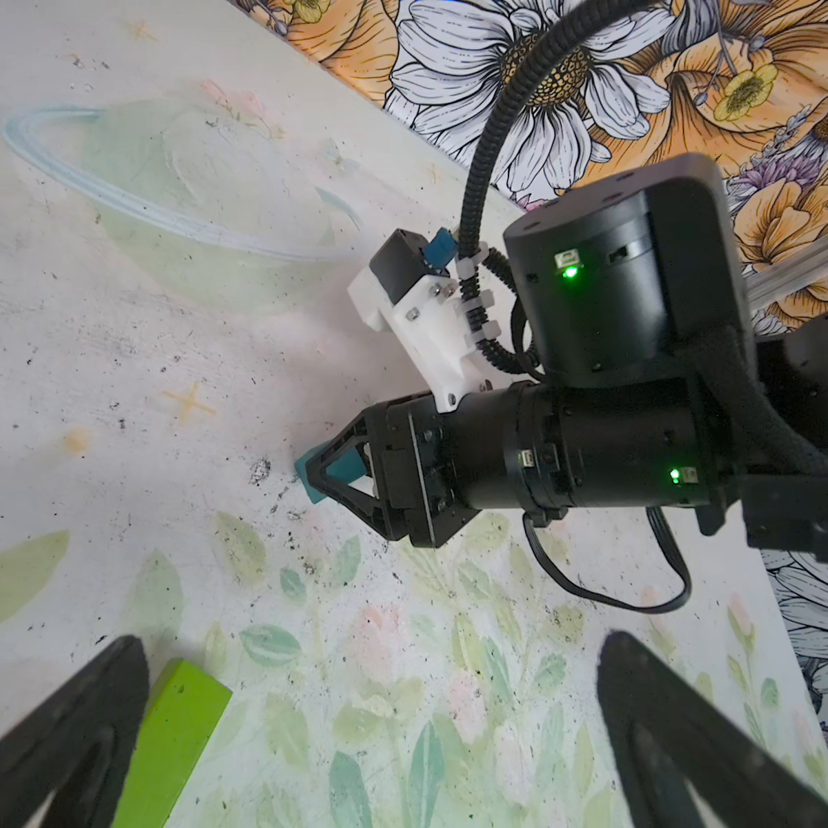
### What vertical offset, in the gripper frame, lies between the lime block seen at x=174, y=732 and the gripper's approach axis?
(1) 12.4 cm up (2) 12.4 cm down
2

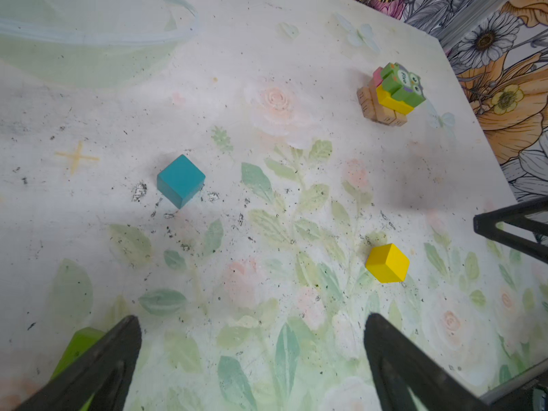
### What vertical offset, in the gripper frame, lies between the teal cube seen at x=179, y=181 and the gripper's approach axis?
0.9 cm up

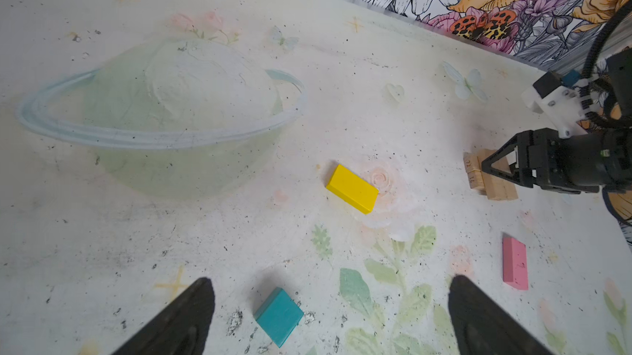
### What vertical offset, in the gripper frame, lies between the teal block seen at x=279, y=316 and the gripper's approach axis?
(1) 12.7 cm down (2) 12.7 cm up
1

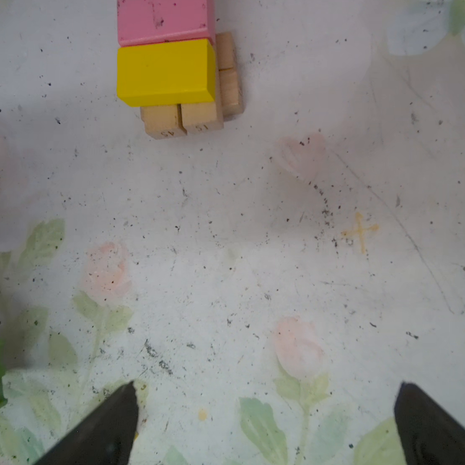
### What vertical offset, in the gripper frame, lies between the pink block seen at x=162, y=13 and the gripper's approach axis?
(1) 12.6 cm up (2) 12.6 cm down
1

